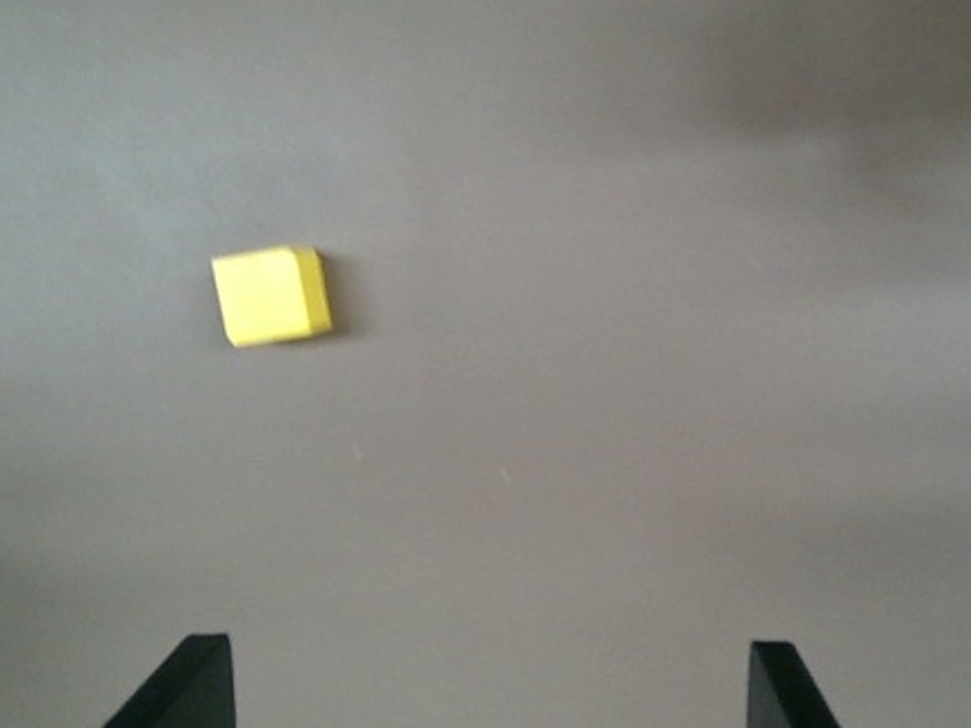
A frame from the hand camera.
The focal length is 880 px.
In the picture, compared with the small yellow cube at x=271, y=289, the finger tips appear lower.
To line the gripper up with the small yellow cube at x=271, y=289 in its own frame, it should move 15.4 centimetres to the left and 5.1 centimetres up.
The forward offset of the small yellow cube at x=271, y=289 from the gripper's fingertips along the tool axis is 36.1 centimetres.
